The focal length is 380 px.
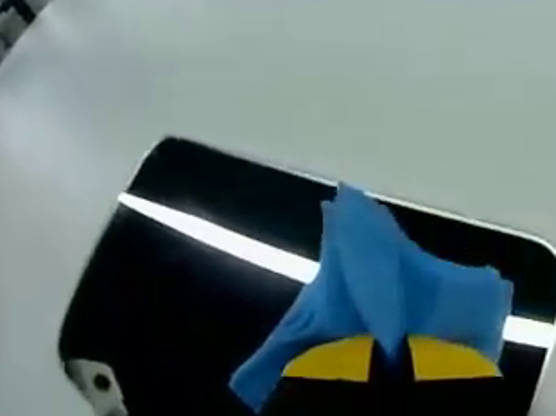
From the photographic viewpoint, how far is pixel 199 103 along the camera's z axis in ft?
0.780

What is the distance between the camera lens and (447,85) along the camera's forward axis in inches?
6.70

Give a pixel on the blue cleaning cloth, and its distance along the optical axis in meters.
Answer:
(379, 291), 0.112 meters

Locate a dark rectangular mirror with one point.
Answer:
(207, 287)

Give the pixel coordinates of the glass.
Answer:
[207,242]

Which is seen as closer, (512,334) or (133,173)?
(512,334)

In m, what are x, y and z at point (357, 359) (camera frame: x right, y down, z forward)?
(0.019, 0.041, 0.094)

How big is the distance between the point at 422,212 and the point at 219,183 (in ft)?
0.334

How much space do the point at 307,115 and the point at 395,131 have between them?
0.162 ft

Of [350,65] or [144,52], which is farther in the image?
[144,52]

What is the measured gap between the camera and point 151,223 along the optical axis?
0.203m

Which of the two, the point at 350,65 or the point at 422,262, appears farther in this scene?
the point at 350,65

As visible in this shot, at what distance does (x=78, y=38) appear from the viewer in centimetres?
41.3

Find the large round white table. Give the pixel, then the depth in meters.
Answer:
[529,38], 0.161 meters

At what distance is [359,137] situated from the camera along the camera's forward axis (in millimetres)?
178

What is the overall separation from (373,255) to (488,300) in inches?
1.53

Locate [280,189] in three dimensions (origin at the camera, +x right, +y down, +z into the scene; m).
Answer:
(0.001, -0.009, 0.177)

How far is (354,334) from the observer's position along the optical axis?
0.112m

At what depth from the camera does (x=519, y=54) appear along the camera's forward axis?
16.0 centimetres

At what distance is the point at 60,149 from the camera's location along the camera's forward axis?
0.973 ft

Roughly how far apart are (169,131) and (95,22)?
0.307 m
